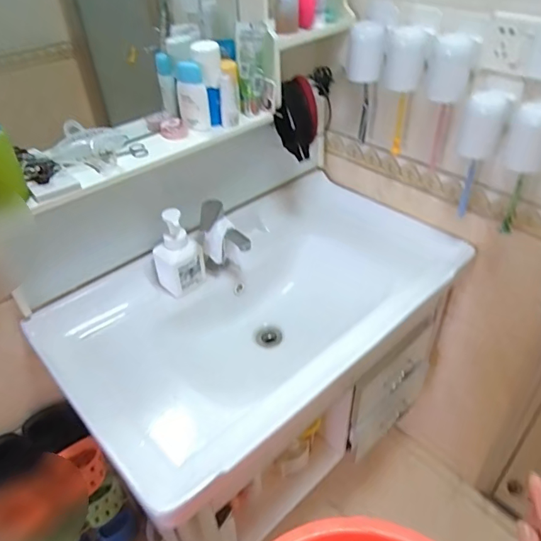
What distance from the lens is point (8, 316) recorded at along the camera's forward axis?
816 mm

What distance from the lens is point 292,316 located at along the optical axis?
1.04 metres

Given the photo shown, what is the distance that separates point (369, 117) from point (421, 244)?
311 mm

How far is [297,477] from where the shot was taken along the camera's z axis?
42.02 inches

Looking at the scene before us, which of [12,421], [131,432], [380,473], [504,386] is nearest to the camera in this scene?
[131,432]

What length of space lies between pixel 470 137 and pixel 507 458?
0.87 m

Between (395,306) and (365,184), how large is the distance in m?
0.38

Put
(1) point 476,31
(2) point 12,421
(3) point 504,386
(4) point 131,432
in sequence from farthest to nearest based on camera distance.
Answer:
(3) point 504,386 → (2) point 12,421 → (1) point 476,31 → (4) point 131,432

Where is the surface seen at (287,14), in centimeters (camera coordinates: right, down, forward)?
(3.2, -47.4, 85.9)

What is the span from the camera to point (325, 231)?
1149mm

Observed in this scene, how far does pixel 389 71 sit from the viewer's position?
2.897 ft

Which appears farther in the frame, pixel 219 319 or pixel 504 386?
pixel 504 386

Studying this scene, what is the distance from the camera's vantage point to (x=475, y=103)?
2.558 feet

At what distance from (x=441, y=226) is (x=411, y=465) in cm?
80.7

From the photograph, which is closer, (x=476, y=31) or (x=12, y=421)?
(x=476, y=31)

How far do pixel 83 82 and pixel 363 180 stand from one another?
62.29 inches

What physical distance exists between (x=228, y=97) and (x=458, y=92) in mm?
417

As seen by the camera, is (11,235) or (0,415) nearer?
(11,235)

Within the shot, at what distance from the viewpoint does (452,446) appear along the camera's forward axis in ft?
4.47

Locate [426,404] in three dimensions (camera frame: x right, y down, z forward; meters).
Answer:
(0.462, 0.397, 1.367)

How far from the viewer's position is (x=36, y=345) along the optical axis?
818 mm

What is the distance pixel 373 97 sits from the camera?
3.320 ft

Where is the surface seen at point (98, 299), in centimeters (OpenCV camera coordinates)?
(-33.3, 5.5, 89.7)
